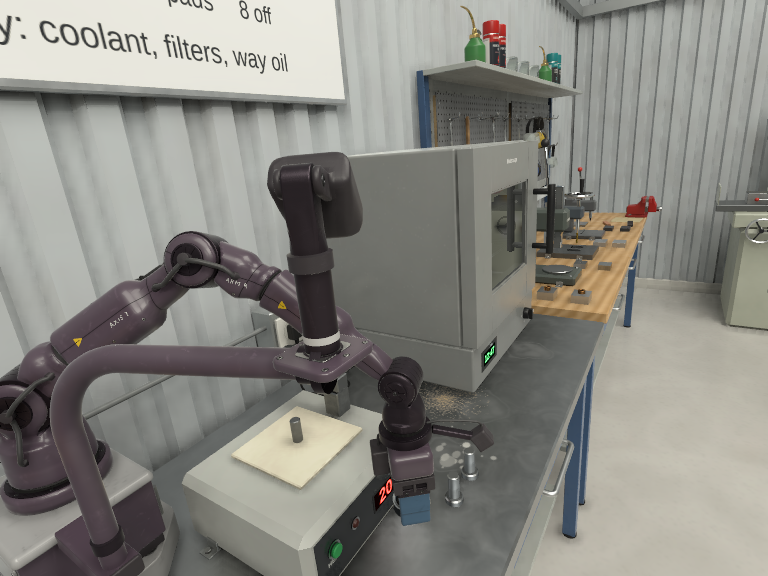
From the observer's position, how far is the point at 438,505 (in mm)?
753

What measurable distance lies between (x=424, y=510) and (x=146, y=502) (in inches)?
15.93

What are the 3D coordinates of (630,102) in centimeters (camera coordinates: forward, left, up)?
(371.0, -209.4, 157.6)

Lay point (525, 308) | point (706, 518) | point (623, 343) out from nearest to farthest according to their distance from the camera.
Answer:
point (525, 308) < point (706, 518) < point (623, 343)

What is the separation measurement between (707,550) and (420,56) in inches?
81.72

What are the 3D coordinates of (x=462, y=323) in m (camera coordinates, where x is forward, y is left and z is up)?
(1.018, -0.183, -0.083)

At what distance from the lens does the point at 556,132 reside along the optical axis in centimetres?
352.4

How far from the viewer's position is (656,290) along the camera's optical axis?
4.00 m

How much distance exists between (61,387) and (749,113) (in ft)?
14.69

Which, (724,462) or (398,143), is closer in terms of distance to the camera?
(398,143)

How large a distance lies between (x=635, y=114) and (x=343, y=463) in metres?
4.14

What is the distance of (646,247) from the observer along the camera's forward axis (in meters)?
3.96

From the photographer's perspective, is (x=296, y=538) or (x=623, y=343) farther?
(x=623, y=343)

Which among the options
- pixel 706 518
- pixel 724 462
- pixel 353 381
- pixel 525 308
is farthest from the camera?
pixel 724 462

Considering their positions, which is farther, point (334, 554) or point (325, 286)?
point (334, 554)

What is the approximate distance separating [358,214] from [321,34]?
1013 millimetres

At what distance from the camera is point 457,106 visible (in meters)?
1.85

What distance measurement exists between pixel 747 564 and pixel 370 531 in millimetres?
1594

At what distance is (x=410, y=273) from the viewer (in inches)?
40.93

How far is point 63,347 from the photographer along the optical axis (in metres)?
0.55

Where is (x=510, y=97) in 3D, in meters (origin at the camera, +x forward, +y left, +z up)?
(2.468, -0.715, 1.077)

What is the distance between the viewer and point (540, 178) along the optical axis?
3092 millimetres

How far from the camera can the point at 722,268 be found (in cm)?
371.8
